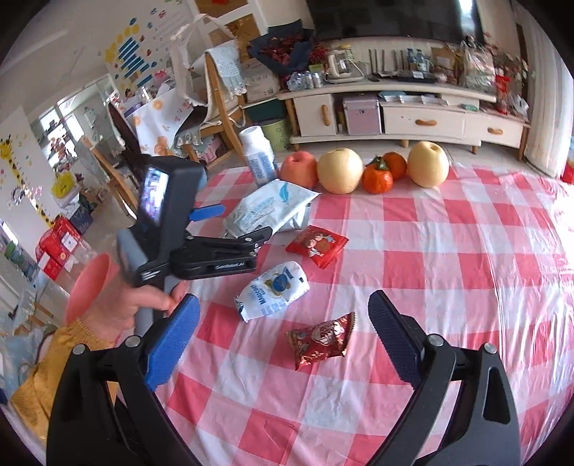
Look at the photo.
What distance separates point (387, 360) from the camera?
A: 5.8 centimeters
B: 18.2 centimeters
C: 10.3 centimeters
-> B
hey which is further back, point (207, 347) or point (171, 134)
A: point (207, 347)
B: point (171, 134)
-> B
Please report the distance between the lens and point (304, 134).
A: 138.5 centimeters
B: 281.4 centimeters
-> A
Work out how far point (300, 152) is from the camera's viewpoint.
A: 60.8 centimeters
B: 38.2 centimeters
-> B
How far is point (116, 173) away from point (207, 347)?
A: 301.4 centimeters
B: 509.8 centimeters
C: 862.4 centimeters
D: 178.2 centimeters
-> D
